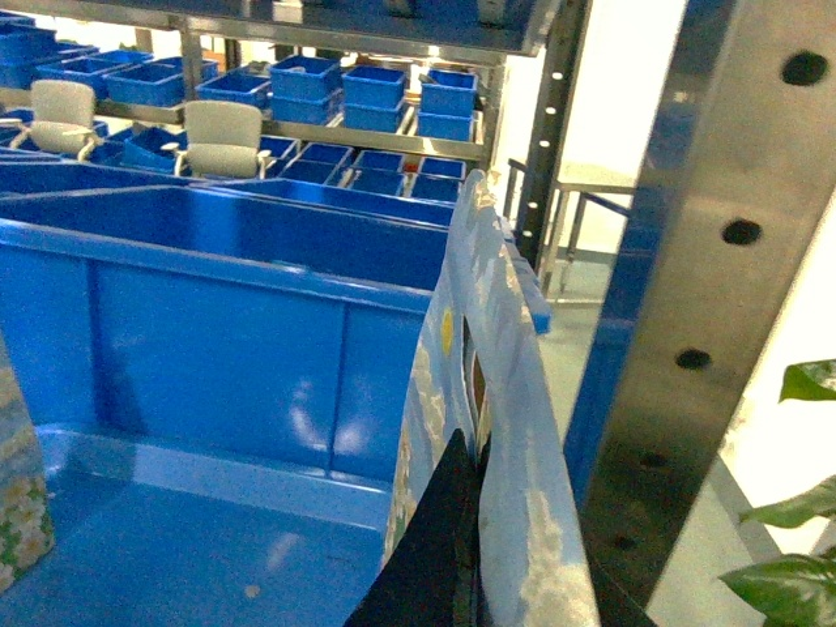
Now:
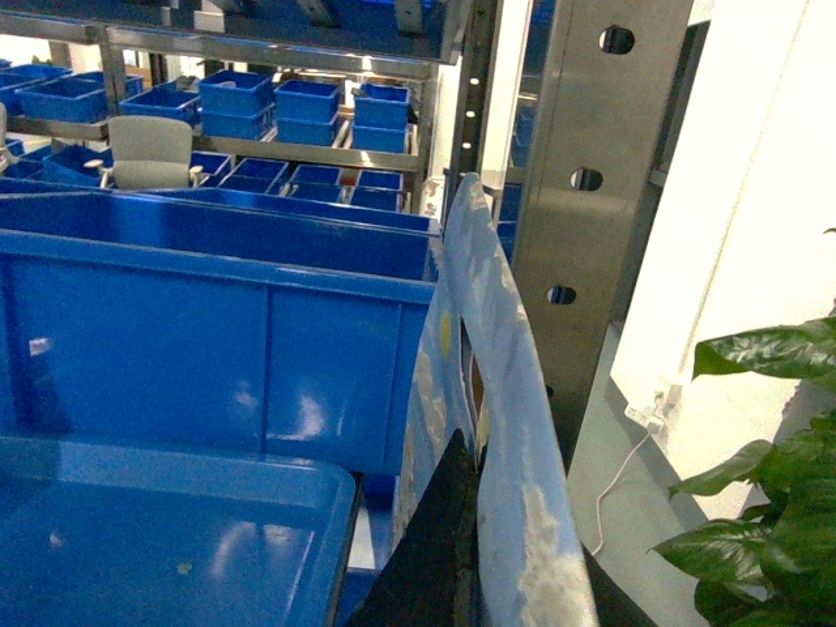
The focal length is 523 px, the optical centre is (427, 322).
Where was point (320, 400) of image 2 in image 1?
[388, 421]
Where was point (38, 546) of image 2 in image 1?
[113, 553]
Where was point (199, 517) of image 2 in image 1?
[265, 533]
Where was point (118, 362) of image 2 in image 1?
[192, 369]
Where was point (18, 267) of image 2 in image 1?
[103, 271]
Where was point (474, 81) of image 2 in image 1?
[557, 76]
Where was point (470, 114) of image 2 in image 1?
[551, 110]
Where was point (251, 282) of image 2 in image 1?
[327, 297]
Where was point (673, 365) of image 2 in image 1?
hidden
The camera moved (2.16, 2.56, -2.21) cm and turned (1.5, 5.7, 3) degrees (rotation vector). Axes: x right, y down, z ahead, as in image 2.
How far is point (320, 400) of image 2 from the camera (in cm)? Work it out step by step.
Match in image 1: (388, 421)
Lens distortion: small
Without the rotation = (388, 421) rotated by (-1.5, -5.7, -3) degrees = (341, 440)
Parallax in y = 440 − 400 = 40 px
Pixels from centre = 440 − 322 = 118 px
Depth = (focal length × move down − pixels from centre × move ahead) / parallax = (523 × 2.56 − 118 × (-2.21)) / 40 = (1338.88 − (-260.78)) / 40 = 1599.66 / 40 = 40.0 cm
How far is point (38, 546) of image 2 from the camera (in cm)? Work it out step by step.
Match in image 1: (113, 553)
Lens distortion: small
Without the rotation = (113, 553) rotated by (-1.5, -5.7, -3) degrees = (47, 605)
Parallax in y = 605 − 546 = 59 px
Pixels from centre = 605 − 322 = 283 px
Depth = (focal length × move down − pixels from centre × move ahead) / parallax = (523 × 2.56 − 283 × (-2.21)) / 59 = (1338.88 − (-625.43)) / 59 = 1964.31 / 59 = 33.3 cm
